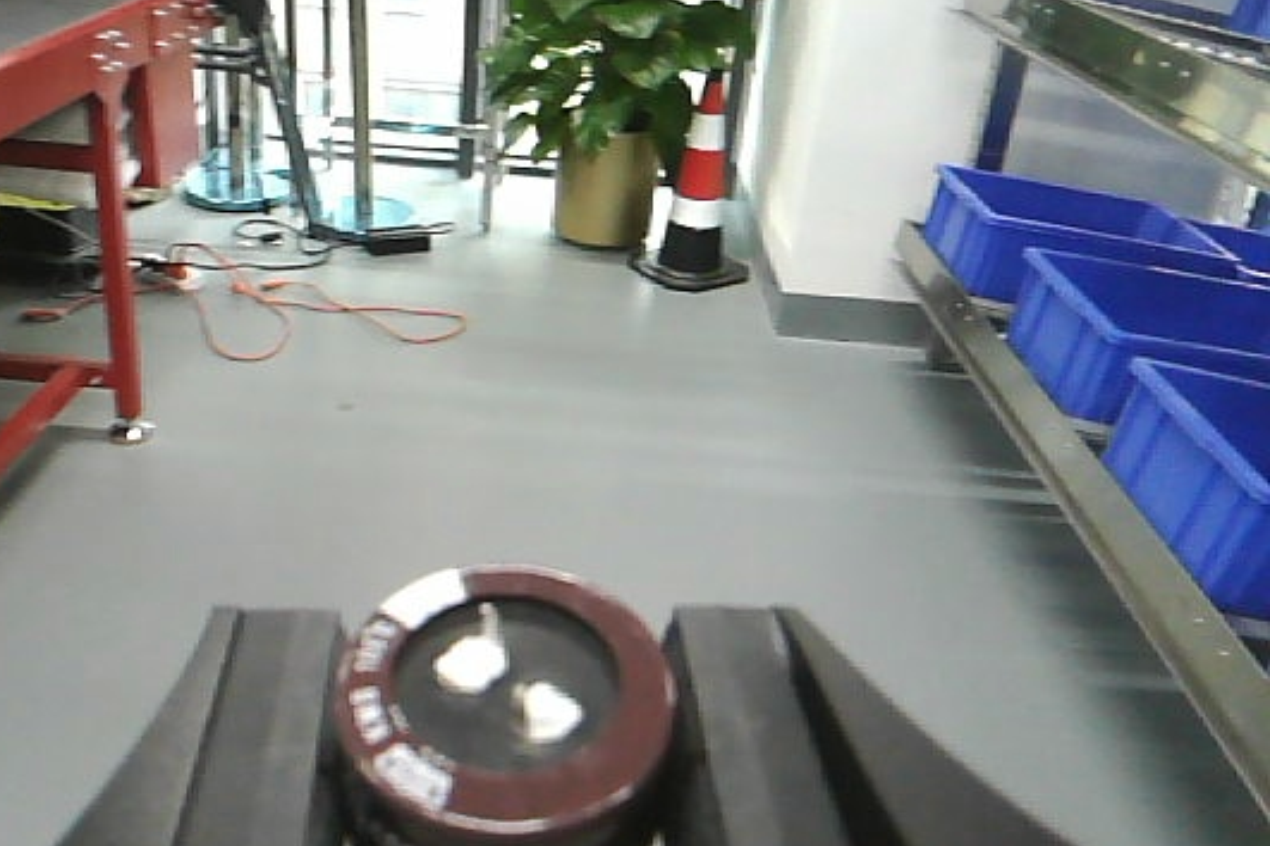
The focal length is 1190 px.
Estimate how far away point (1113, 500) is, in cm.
155.6
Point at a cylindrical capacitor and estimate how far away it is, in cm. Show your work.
Pixel: (501, 691)
Edges: (347, 775), (658, 775)
Span in pixels = 658 - 347 = 311 px
True span ≈ 2.5 cm
Depth = focal length · true span / span in pixels = 1190 · 2.5 / 311 = 9.6 cm
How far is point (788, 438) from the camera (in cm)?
228.5
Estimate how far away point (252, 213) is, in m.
3.168
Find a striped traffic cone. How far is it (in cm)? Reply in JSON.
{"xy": [687, 266], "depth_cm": 288.8}
